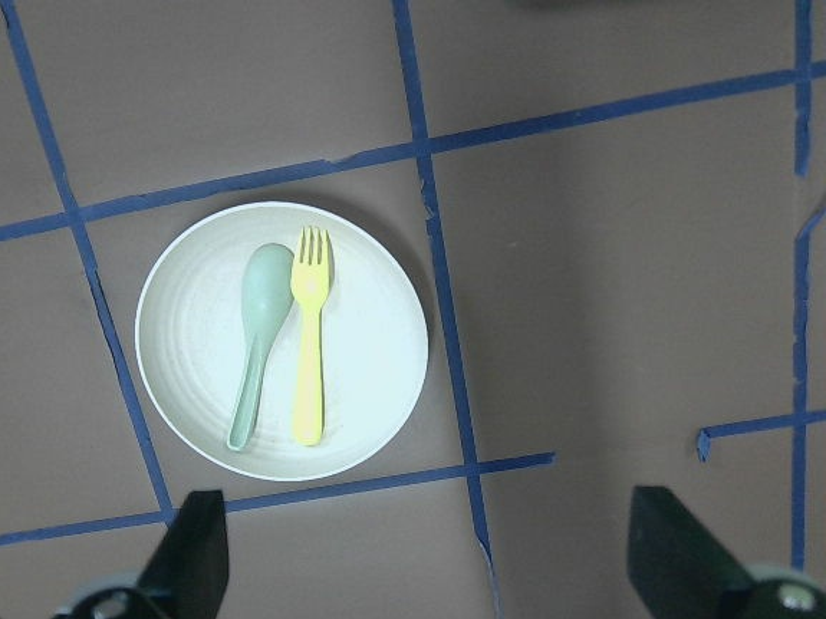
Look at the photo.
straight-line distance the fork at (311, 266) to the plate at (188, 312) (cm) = 9.7
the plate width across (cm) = 19.8
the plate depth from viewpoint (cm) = 47.2
